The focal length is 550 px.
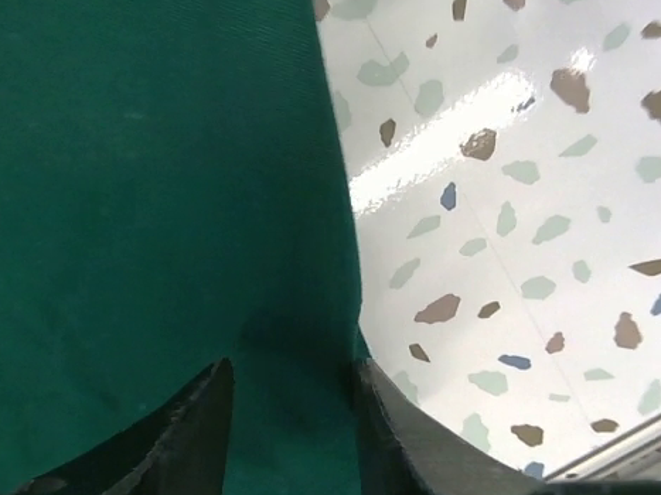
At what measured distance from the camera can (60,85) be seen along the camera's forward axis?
0.159m

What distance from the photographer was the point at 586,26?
0.207 meters

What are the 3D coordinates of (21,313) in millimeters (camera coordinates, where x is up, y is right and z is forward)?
(-22, -101, 177)

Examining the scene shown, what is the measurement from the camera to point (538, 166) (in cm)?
22.3

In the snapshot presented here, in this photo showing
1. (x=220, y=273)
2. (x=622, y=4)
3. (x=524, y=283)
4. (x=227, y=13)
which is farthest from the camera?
(x=524, y=283)

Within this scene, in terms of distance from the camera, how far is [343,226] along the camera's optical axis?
0.170m

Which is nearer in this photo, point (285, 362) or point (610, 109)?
point (285, 362)

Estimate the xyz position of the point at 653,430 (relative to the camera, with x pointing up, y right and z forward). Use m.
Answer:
(-0.093, 0.163, 0.274)

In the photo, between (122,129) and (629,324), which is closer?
(122,129)

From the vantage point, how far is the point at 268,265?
0.571ft

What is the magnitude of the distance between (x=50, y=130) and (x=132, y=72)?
0.099 feet

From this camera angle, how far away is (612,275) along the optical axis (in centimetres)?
24.2

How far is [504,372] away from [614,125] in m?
0.116

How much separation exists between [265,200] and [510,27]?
114mm

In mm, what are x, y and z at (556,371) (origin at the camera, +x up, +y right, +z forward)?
(-58, 106, 256)

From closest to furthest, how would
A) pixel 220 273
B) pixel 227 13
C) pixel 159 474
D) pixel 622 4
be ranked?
1. pixel 159 474
2. pixel 227 13
3. pixel 220 273
4. pixel 622 4

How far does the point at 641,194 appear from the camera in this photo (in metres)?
0.231

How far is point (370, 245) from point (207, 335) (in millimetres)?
79

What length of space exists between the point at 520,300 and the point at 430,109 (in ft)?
0.306

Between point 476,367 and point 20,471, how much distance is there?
0.624 feet

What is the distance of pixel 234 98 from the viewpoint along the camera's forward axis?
16.3 cm

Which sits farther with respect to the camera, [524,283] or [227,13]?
[524,283]

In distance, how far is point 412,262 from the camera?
0.232 m
